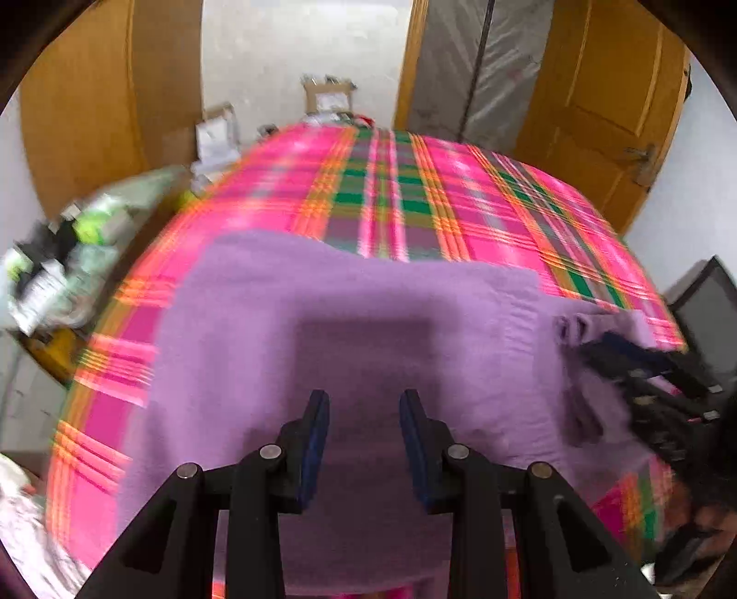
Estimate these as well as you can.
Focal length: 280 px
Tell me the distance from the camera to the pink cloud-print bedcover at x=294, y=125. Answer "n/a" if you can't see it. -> n/a
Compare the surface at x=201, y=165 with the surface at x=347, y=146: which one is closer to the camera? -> The surface at x=347, y=146.
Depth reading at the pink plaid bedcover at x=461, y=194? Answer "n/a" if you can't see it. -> Roughly 33.7 centimetres.
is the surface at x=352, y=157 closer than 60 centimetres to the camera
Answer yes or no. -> Yes.
